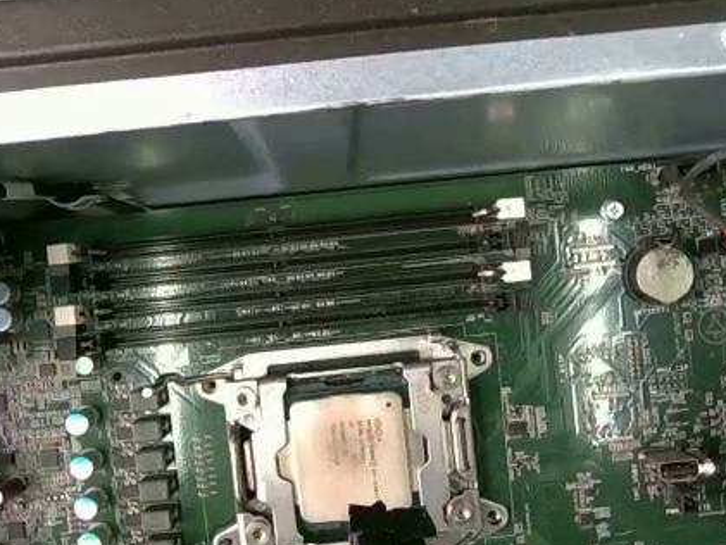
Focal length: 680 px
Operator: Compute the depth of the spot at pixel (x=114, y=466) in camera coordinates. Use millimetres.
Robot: Estimated at 235mm.
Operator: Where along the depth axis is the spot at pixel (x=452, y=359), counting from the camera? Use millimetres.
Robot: Estimated at 234mm.
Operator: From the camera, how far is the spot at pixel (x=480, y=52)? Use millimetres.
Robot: Somewhere near 91mm.
